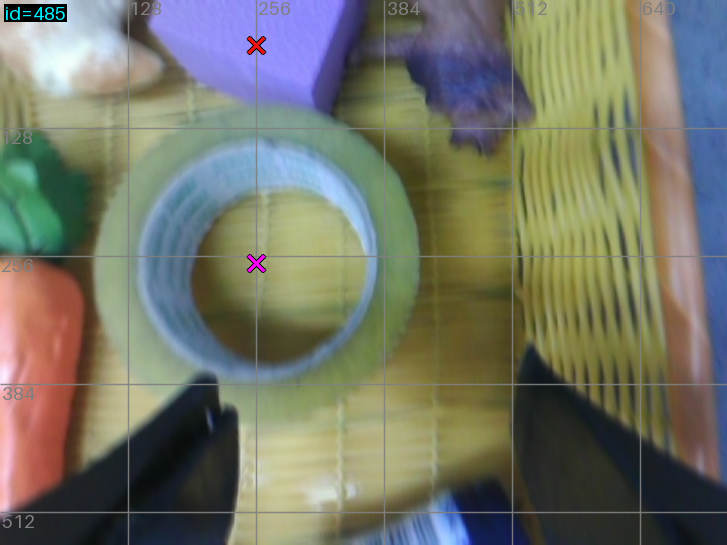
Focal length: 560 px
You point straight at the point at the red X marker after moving 0.039 m to the left and 0.072 m up.
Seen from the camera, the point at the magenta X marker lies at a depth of 0.246 m.
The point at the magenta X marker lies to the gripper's left.
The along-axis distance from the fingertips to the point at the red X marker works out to 0.109 m.
